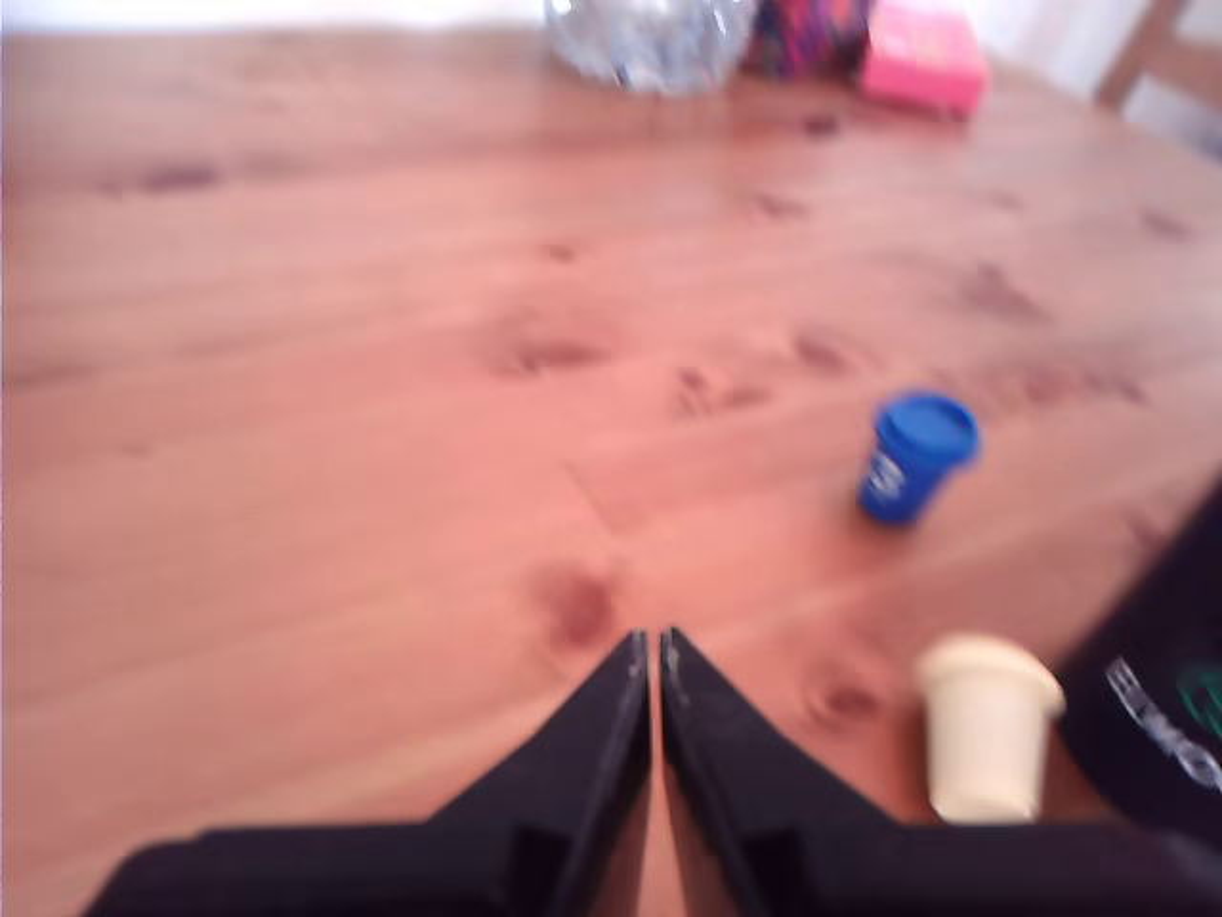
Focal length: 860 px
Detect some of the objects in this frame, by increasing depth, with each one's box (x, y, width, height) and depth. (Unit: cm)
black container: [1058, 483, 164, 365]; 23.1 cm
cream plastic cup: [918, 634, 146, 189]; 23.1 cm
blue plastic cup: [859, 392, 122, 131]; 29.2 cm
dark multicolored object: [747, 0, 127, 78]; 63.9 cm
pink box: [861, 0, 128, 117]; 64.1 cm

